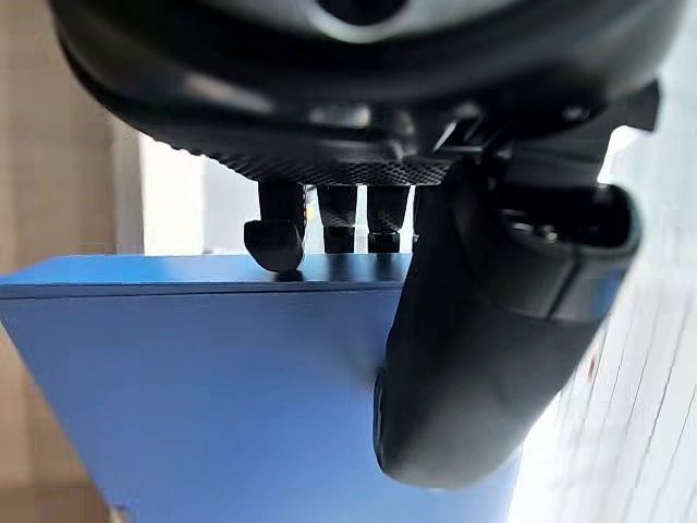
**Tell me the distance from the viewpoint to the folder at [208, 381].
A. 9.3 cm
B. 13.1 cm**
B.

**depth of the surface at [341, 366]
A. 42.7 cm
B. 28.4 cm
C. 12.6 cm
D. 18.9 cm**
C.

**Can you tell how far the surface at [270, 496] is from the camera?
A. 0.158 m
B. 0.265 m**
A.

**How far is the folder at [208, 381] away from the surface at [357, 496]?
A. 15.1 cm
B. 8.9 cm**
B.

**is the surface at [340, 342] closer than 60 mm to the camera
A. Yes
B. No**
B.

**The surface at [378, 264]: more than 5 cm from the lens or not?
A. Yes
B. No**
A.

